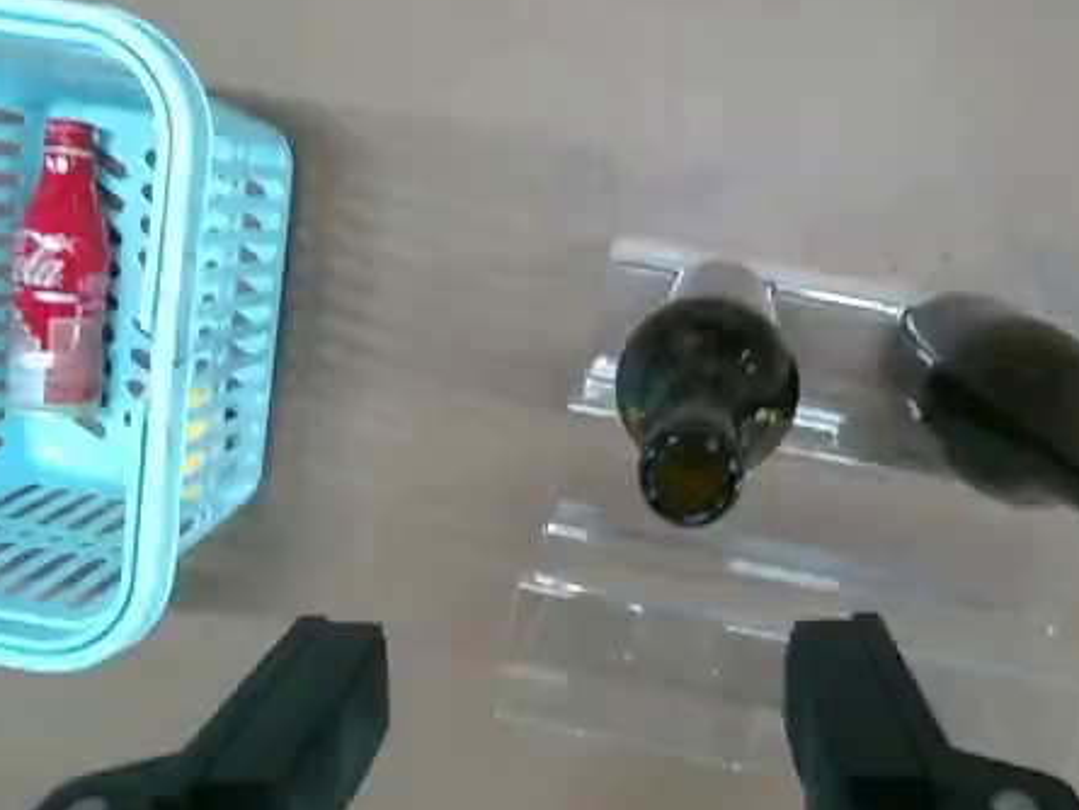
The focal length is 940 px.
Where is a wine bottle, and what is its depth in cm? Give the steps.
Position in the image: (706, 367)
Edges: (636, 328), (772, 452)
Size in pixels = √((772 - 636)² + (452 - 328)²) = 184 px
True size ≈ 6.9 cm
Distance = focal length × true size / size in pixels = 940 × 6.9 / 184 = 35.2 cm
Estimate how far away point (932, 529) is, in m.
0.596
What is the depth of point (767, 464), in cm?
59.9
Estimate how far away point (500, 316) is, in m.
0.600
